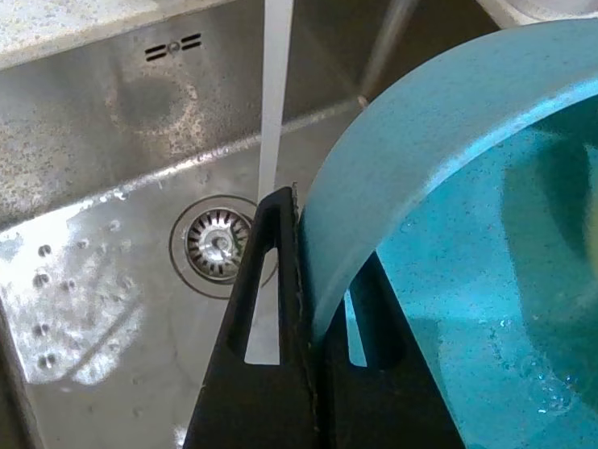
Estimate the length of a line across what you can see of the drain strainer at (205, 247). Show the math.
Physical size: about 11.1 cm
Endpoints: (194, 289), (221, 195)
Apparent size = sqrt((221 - 194)^2 + (289 - 195)^2) = 98 px
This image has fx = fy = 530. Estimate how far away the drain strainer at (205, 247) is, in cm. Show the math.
Depth = focal length * physical size / apparent size = 530 * 11.1 / 98 = 60.0 cm
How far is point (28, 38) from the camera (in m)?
0.387
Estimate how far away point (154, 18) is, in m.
0.412
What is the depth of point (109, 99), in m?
0.461
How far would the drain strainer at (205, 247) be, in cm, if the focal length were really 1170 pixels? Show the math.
Depth = focal length * physical size / apparent size = 1170 * 11.1 / 98 = 132.5 cm
